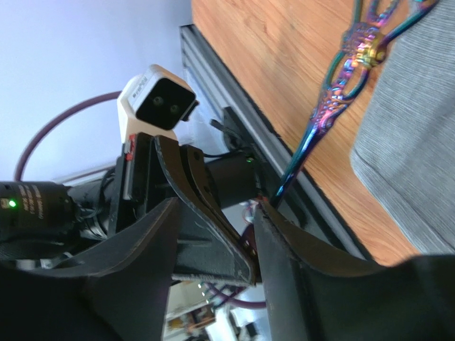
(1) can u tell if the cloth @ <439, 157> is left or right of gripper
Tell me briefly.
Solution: Compared with the jaws, the cloth @ <439, 157> is off to the right.
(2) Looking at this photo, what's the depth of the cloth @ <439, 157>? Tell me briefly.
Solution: The depth of the cloth @ <439, 157> is 12.6 cm.
